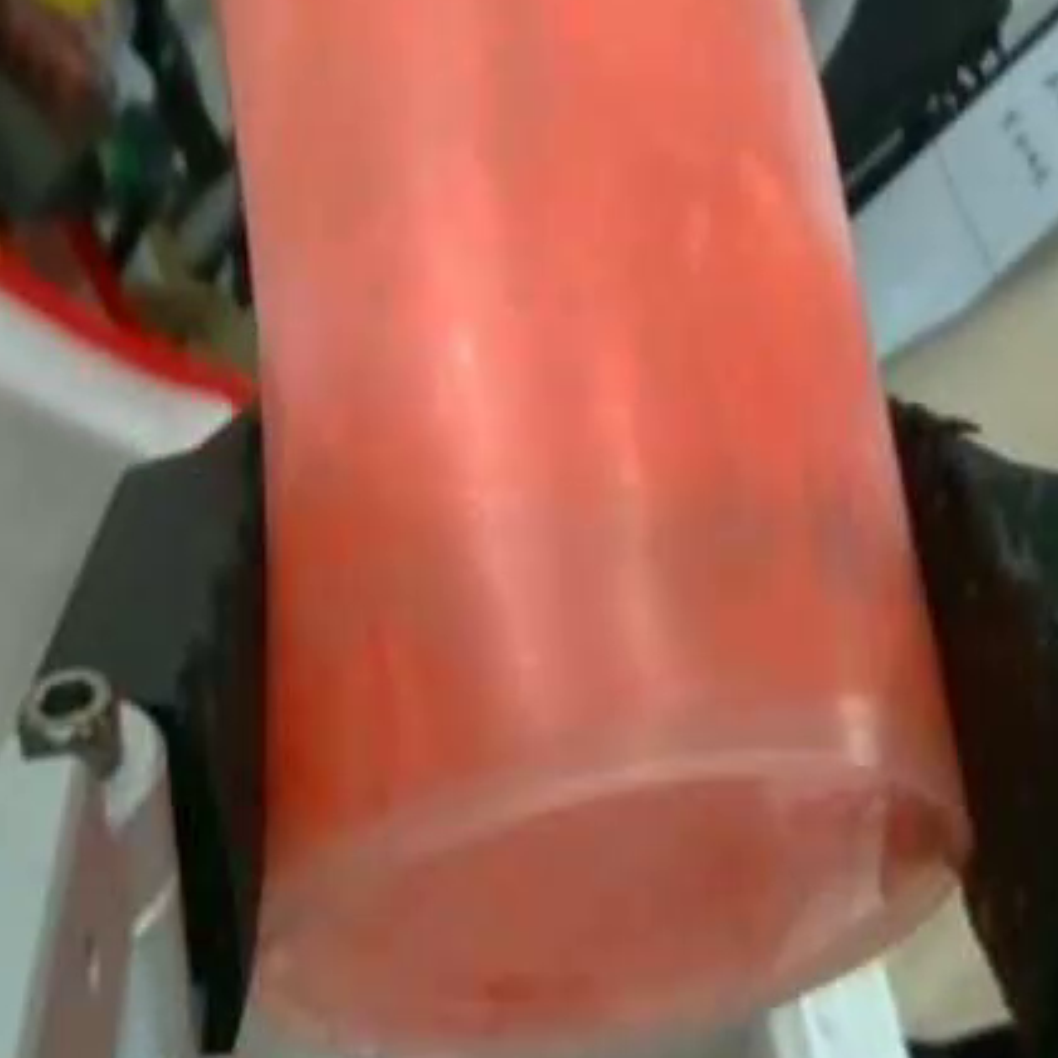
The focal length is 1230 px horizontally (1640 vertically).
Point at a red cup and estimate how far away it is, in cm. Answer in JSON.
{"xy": [550, 311], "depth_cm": 10.1}
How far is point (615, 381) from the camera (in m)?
0.100
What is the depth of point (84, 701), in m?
0.089
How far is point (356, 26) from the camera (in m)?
0.112
